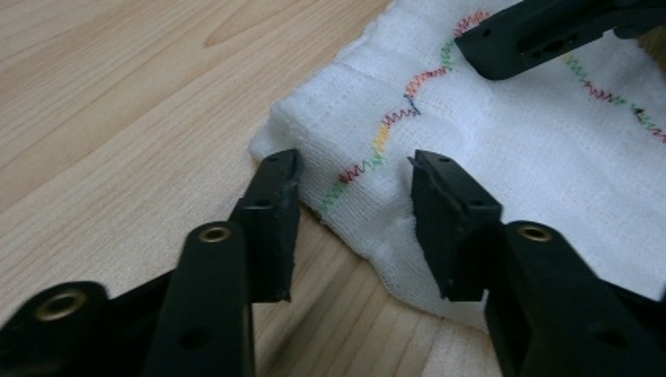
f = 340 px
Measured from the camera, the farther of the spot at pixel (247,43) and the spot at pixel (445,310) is the spot at pixel (247,43).
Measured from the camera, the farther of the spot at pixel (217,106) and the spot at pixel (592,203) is the spot at pixel (217,106).
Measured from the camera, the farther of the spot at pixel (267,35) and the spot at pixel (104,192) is the spot at pixel (267,35).
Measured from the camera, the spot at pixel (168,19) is 13.7 cm away.
